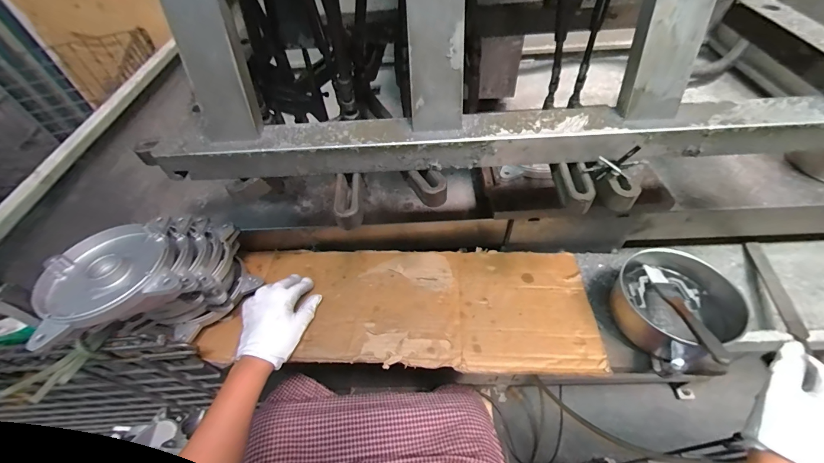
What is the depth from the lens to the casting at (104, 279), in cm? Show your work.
Edges: (32, 304), (173, 254)
Real size across the view ~ 17.7 cm
Apparent size = sqrt((173 - 32)**2 + (304 - 254)**2) = 150 px
Focal length ~ 350 px
Distance = focal length * real size / apparent size = 350 * 17.7 / 150 = 41.3 cm
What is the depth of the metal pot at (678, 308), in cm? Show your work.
Edges: (610, 309), (748, 309)
Real size across the view ~ 19.1 cm
Apparent size = 748 - 610 = 138 px
Distance = focal length * real size / apparent size = 350 * 19.1 / 138 = 48.4 cm
